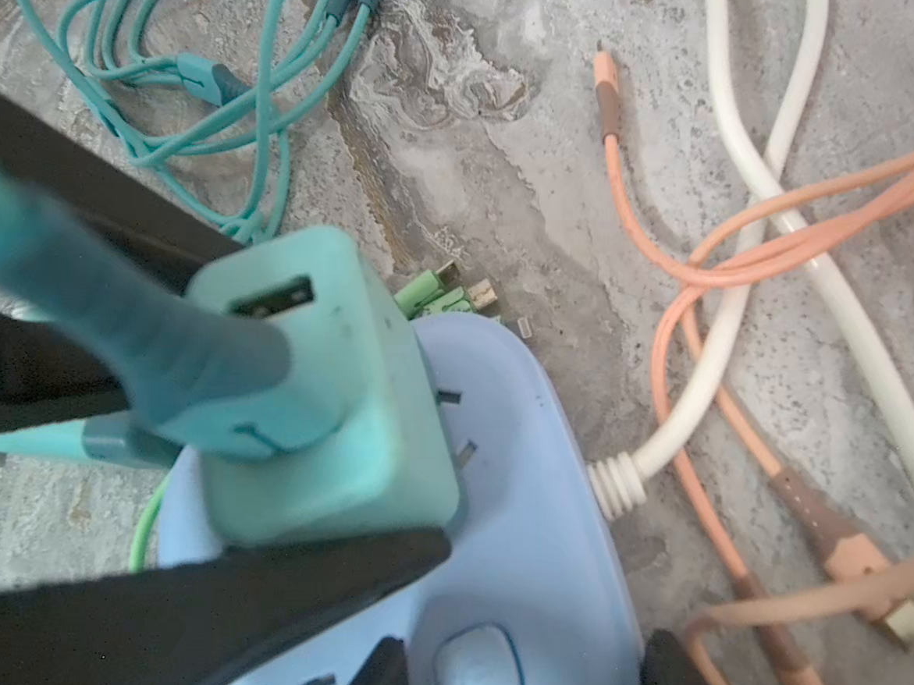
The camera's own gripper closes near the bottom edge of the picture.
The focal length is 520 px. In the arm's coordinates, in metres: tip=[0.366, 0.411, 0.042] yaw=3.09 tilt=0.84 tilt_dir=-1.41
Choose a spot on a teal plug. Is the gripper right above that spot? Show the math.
Teal plug: pixel (339, 474)
Going straight down, the gripper lands at: (518, 664)
Offset right in the picture ≈ -0.013 m
Offset up in the picture ≈ 0.026 m
Picture right, in the arm's axes = (cos(yaw), sin(yaw)) = (cos(3.09), sin(3.09)) = (-0.999, 0.052)
Picture up, in the arm's axes = (-sin(yaw), cos(yaw)) = (-0.052, -0.999)
Move = offset right × picture right + offset up × picture up = -0.013 × (-0.999, 0.052) + 0.026 × (-0.052, -0.999) = (0.012, -0.027) m
Goal = tip + move = (0.366, 0.411) + (0.012, -0.027) = (0.378, 0.384) m
Distance to move = √(0.012² + (-0.027)²) = 0.030 m
Lined up (within 0.02 m)? 0.030 ≥ 0.02, so no
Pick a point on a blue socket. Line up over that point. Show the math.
Blue socket: pixel (542, 474)
Going straight down, the gripper lands at: (518, 664)
Offset right in the picture ≈ 0.004 m
Offset up in the picture ≈ 0.032 m
Picture right, in the arm's axes = (cos(yaw), sin(yaw)) = (cos(3.09), sin(3.09)) = (-0.999, 0.052)
Picture up, in the arm's axes = (-sin(yaw), cos(yaw)) = (-0.052, -0.999)
Move = offset right × picture right + offset up × picture up = 0.004 × (-0.999, 0.052) + 0.032 × (-0.052, -0.999) = (-0.006, -0.032) m
Goal = tip + move = (0.366, 0.411) + (-0.006, -0.032) = (0.360, 0.379) m
Distance to move = √((-0.006)² + (-0.032)²) = 0.033 m
Lined up to begin with (within 0.02 m)? 0.033 ≥ 0.02, so no
